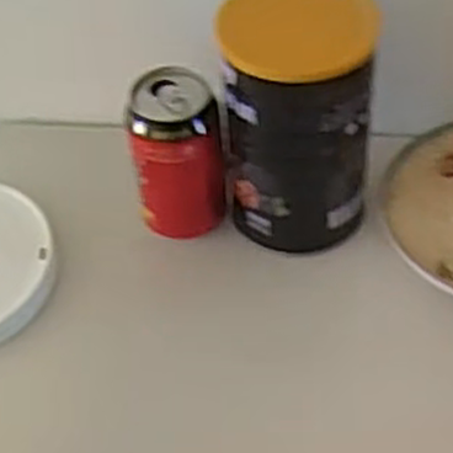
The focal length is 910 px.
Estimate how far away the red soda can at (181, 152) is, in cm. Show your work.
Endpoints: (167, 65), (185, 239)
Actual size ≈ 12.0 cm
Apparent size = sqrt((185 - 167)^2 + (239 - 65)^2) = 175 px
Depth = focal length * actual size / apparent size = 910 * 12.0 / 175 = 62.4 cm
